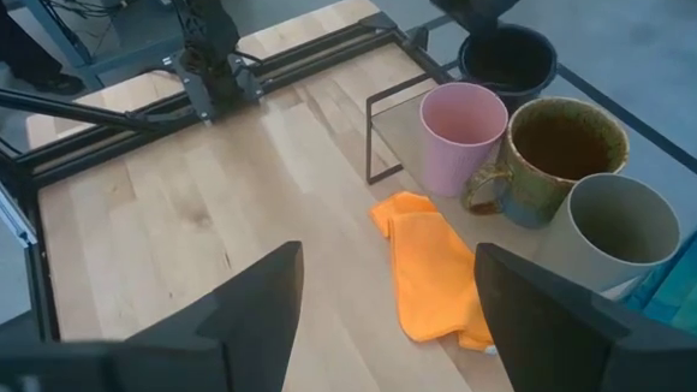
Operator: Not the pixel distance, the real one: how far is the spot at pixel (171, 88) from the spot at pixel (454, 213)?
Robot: about 62.3 centimeters
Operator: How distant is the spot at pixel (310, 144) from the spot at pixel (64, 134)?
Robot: about 44.9 centimeters
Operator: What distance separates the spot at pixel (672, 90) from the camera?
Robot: about 181.1 centimeters
